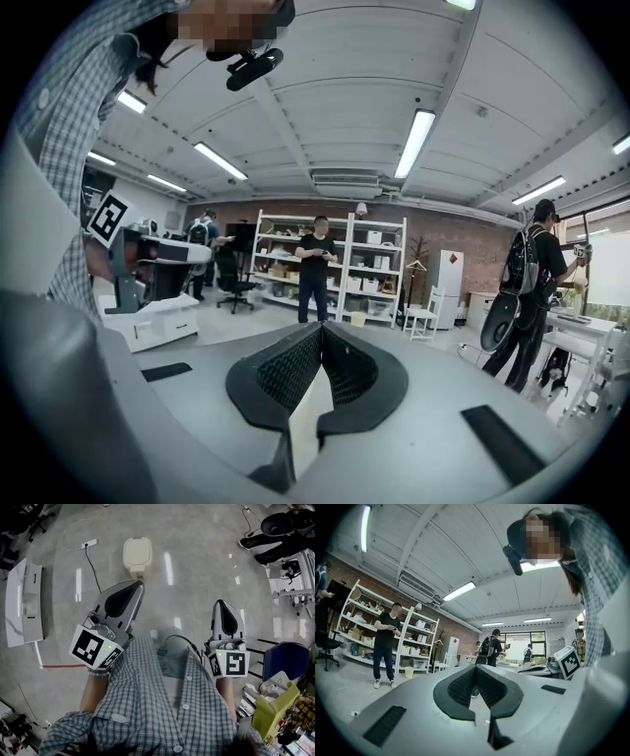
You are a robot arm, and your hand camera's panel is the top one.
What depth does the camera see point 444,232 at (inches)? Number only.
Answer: 109.9
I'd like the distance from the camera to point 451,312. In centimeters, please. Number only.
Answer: 212.1
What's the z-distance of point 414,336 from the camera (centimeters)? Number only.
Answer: 187.6
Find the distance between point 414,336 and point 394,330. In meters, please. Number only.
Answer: 0.381
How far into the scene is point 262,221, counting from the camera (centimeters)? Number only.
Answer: 369.6
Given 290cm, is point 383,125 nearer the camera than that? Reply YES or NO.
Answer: YES
